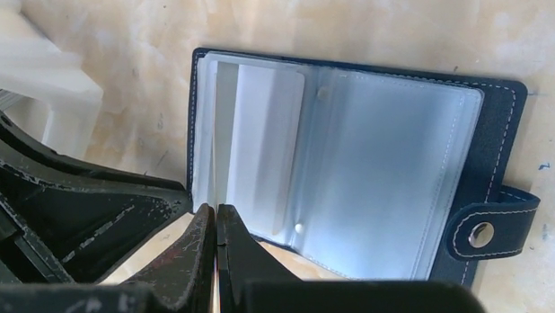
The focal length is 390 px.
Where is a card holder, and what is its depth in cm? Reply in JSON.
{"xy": [329, 141], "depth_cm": 18.1}
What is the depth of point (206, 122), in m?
0.217
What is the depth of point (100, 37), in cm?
27.4
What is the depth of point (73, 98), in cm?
24.4
